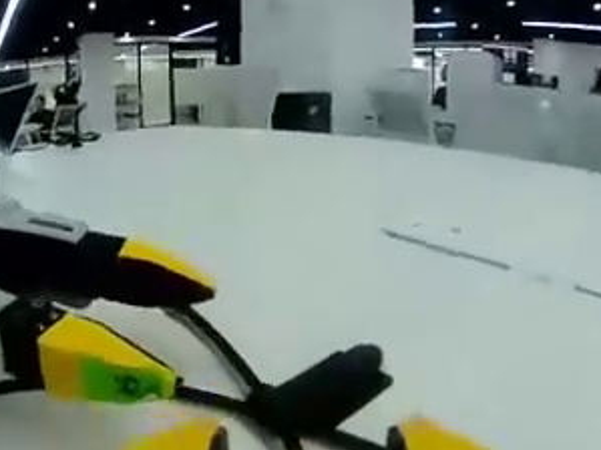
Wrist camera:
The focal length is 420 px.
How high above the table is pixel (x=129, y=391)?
1.2 inches.

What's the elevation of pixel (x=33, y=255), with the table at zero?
2.4 inches.

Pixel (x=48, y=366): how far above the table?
1.7 inches.

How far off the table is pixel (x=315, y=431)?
0.0 inches.

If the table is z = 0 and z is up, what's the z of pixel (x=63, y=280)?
1.9 inches.

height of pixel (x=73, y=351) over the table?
1.9 inches.

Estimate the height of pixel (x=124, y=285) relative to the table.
1.8 inches.

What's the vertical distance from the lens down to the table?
4.9 inches.

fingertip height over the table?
1.3 inches.

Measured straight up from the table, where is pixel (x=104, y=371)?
1.6 inches.

